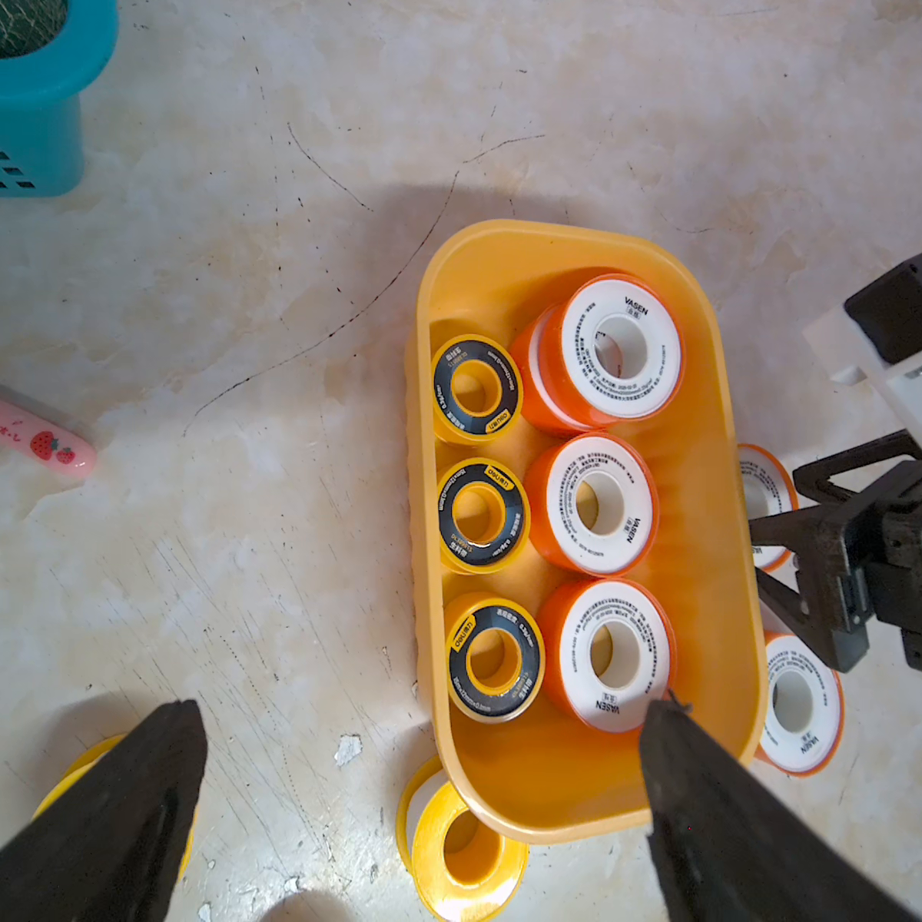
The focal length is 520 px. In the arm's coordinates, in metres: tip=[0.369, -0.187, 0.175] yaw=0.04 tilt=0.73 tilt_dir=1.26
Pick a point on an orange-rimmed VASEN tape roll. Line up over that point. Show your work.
Orange-rimmed VASEN tape roll: at (606, 628)
Going straight down, the gripper lands at: (311, 631)
Gap right in the image: about 0.155 m
Gap up in the image: about -0.004 m
Image right, in the arm's axes = (cos(yaw), sin(yaw)) = (cos(0.04), sin(0.04)) = (0.999, 0.040)
Image up, in the arm's axes = (-sin(yaw), cos(yaw)) = (-0.040, 0.999)
Move = gap right * image right + gap up * image up = 0.155 * (0.999, 0.040) + (-0.004) * (-0.040, 0.999) = (0.155, 0.002) m
Goal = tip + move = (0.369, -0.187) + (0.155, 0.002) = (0.524, -0.185) m
Length of the move = sqrt(0.155^2 + 0.002^2) = 0.155 m
Lined up before the move (within 0.02 m)? 0.155 >= 0.02, so no
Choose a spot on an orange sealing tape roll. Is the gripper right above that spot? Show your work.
Orange sealing tape roll: at (591, 488)
Going straight down, the gripper lands at: (311, 631)
Gap right in the image: about 0.154 m
Gap up in the image: about 0.067 m
Image right, in the arm's axes = (cos(yaw), sin(yaw)) = (cos(0.04), sin(0.04)) = (0.999, 0.040)
Image up, in the arm's axes = (-sin(yaw), cos(yaw)) = (-0.040, 0.999)
Move = gap right * image right + gap up * image up = 0.154 * (0.999, 0.040) + 0.067 * (-0.040, 0.999) = (0.151, 0.073) m
Goal = tip + move = (0.369, -0.187) + (0.151, 0.073) = (0.520, -0.114) m
Length of the move = sqrt(0.151^2 + 0.073^2) = 0.168 m
Lined up (within 0.02 m)? 0.168 >= 0.02, so no
